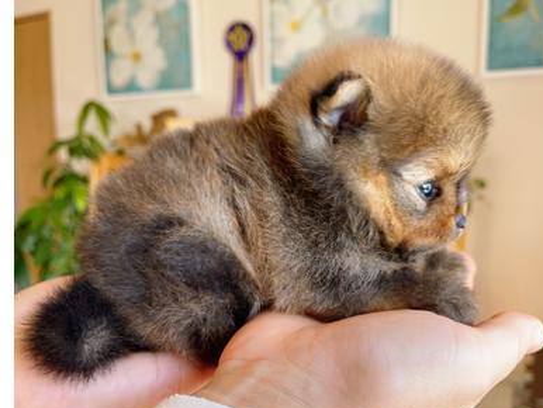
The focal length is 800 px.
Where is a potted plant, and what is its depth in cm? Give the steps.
Position in the image: (59, 203)
Endpoints: (26, 286), (99, 103)
Size in pixels = √((99 - 26)² + (286 - 103)²) = 197 px
Actual size ≈ 51.1 cm
Distance from the camera = focal length × actual size / size in pixels = 800 × 51.1 / 197 = 207.5 cm
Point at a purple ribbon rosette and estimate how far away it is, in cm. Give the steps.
Position in the image: (241, 68)
Endpoints: (239, 23), (242, 116)
Size in pixels = √((242 - 239)² + (116 - 23)²) = 93 px
Actual size ≈ 26.3 cm
Distance from the camera = focal length × actual size / size in pixels = 800 × 26.3 / 93 = 226.2 cm
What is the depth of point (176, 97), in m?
2.492
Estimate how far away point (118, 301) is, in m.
0.841
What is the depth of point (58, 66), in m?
2.850
